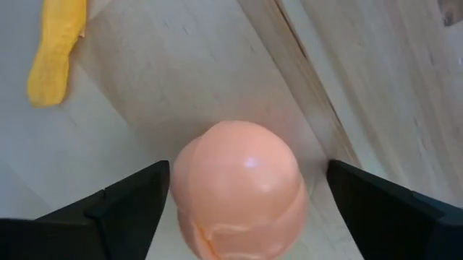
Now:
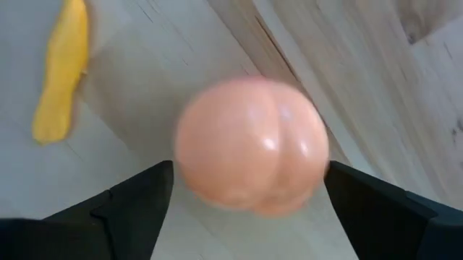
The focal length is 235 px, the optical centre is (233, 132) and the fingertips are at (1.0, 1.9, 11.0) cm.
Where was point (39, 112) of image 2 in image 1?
[34, 72]
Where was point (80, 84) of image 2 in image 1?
[77, 47]
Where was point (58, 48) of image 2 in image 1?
[54, 4]
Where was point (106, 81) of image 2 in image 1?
[104, 47]
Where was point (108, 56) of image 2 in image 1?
[107, 22]
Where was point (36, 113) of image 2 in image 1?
[31, 73]
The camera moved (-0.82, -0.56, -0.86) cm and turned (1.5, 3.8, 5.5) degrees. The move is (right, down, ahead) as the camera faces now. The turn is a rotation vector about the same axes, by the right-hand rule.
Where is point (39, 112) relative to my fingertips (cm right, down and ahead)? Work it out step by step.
Match in image 1: (34, 72)
Lens distortion: small
Corrected for the turn = (34, 72) rotated by (-1.5, -3.8, -5.5) degrees = (2, 96)
Shift in x = 2 - 39 = -37 px
Pixels from centre = 2 - 233 = -231 px
Depth = (focal length * move right - pixels from centre * move ahead) / shift = (235 * (-0.82) - (-231) * (-0.86)) / (-37) = (-192.7 - 198.66) / (-37) = -391.36 / (-37) = 10.6 cm
Right of the camera = (x - centre x) * depth / focal length = (39 - 233) * 10.6 / 235 = -8.8 cm
Down from the camera = (y - centre y) * depth / focal length = (112 - 132) * 10.6 / 235 = -0.9 cm
Offset = (right, down, depth) - fingertips = (-8.8, -0.9, 10.6) - (1.0, 1.9, 11.0) = (-9.8, -2.8, -0.4) cm
Between the fingers? no
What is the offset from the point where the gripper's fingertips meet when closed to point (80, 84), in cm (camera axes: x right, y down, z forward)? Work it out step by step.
Match in image 1: (77, 47)
Lens distortion: small
Corrected for the turn = (77, 47) rotated by (-1.5, -3.8, -5.5) degrees = (47, 67)
Shift in x = 47 - 80 = -33 px
Pixels from centre = 47 - 233 = -186 px
Depth = (focal length * move right - pixels from centre * move ahead) / shift = (235 * (-0.82) - (-186) * (-0.86)) / (-33) = (-192.7 - 159.96) / (-33) = -352.66 / (-33) = 10.7 cm
Right of the camera = (x - centre x) * depth / focal length = (80 - 233) * 10.7 / 235 = -7.0 cm
Down from the camera = (y - centre y) * depth / focal length = (84 - 132) * 10.7 / 235 = -2.2 cm
Offset = (right, down, depth) - fingertips = (-7.0, -2.2, 10.7) - (1.0, 1.9, 11.0) = (-8.0, -4.1, -0.3) cm
Between the fingers? no
